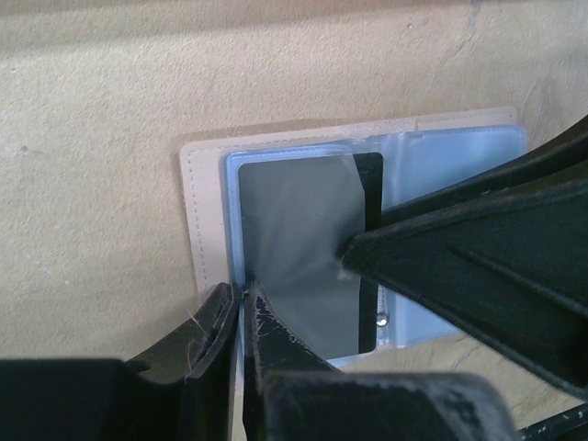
Determine the distance from the card holder at 191,211 to the black card at 299,239. Round it.
Around 4 cm.
From the viewpoint of this shot, is the black card at 299,239 under 9 cm away?
No.
What's the range from the camera to the card holder at 191,211? Round it.
Around 14 cm.
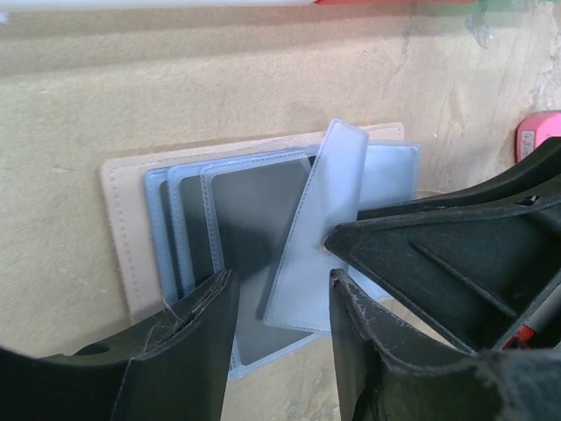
Determine the distance from pixel 509,270 to pixel 287,246. Round it.
Around 9 cm.
From the viewpoint of this shot, is the tan card holder at 119,230 under 8 cm away?
No.
What's the range from the camera to pixel 164,60? Round it.
Around 14 cm.
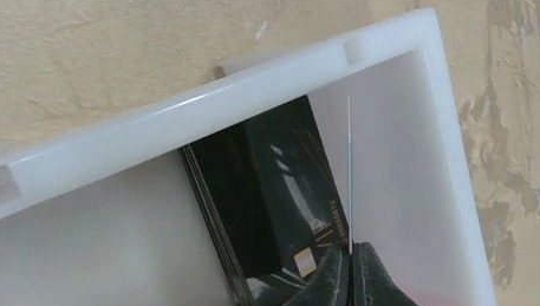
Determine the distance from pixel 6,292 to the thin credit card at 349,161. Round it.
Around 13 cm.
From the viewpoint of this shot, is the black credit card at 271,202 under 40 cm away?
Yes.
What's the range from the camera to the thin credit card at 349,161? Round it.
Around 21 cm.
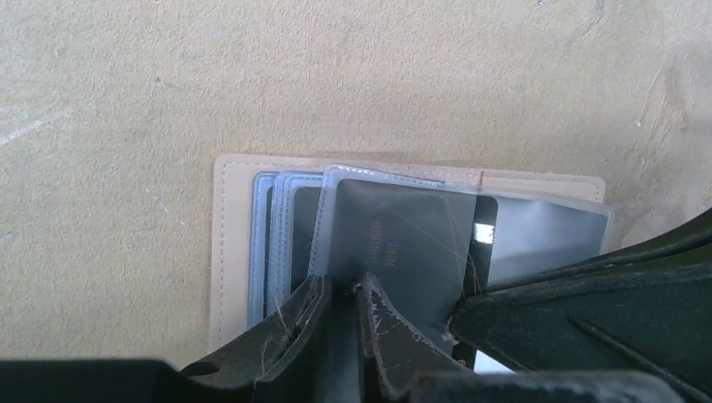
Determine the distance from the dark card at 406,230 to pixel 520,347. Round it.
Around 5 cm.
From the viewpoint of this shot, is pixel 427,371 under 10 cm away?
Yes.
What's the range from the camera to the dark card at 406,230? Round it.
Around 16 cm.
